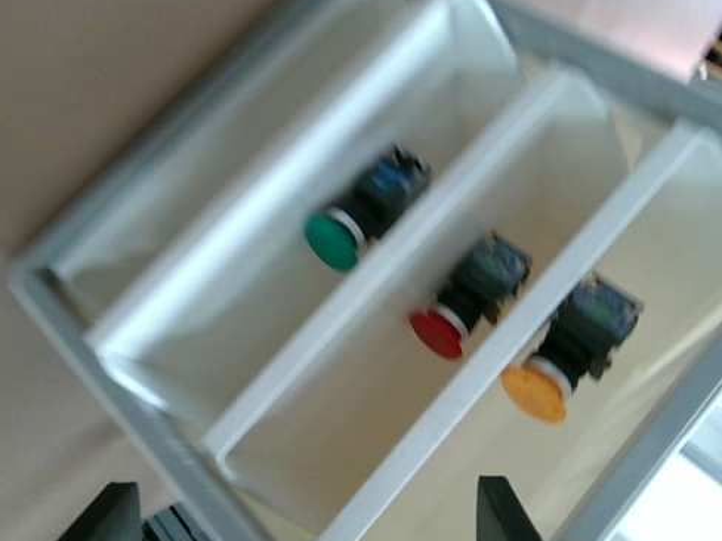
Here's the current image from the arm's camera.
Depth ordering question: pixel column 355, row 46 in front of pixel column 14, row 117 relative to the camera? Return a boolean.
false

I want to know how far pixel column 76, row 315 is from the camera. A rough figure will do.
289 millimeters

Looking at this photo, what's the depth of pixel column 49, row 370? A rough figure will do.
379 millimeters

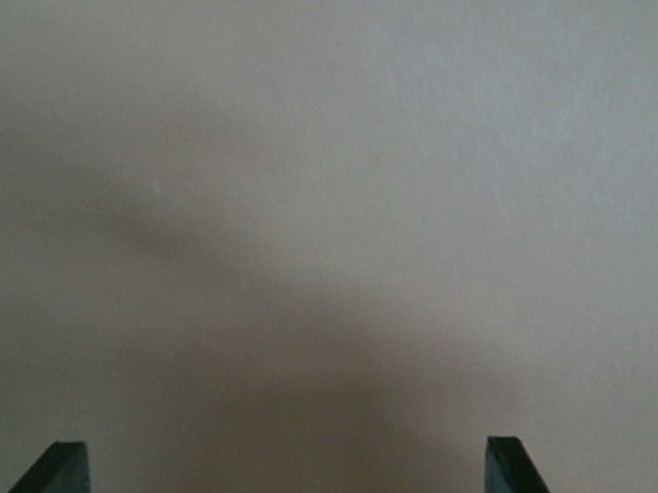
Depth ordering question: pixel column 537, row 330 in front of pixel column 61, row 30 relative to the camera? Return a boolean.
false

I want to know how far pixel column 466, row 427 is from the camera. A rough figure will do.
369 millimeters

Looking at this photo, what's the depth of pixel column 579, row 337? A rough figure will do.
359 millimeters

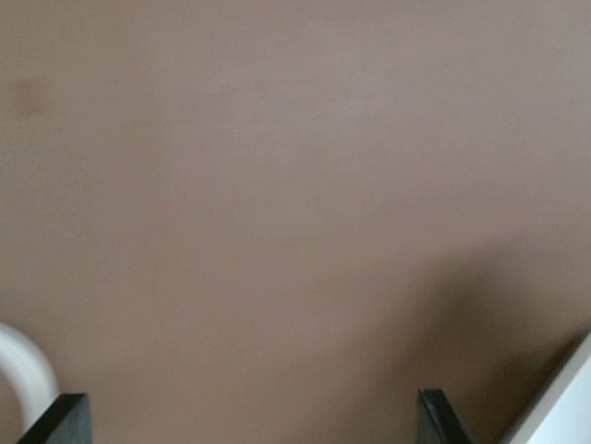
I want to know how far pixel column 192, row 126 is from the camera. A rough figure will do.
485 millimeters

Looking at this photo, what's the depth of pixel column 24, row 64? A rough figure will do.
440 millimeters

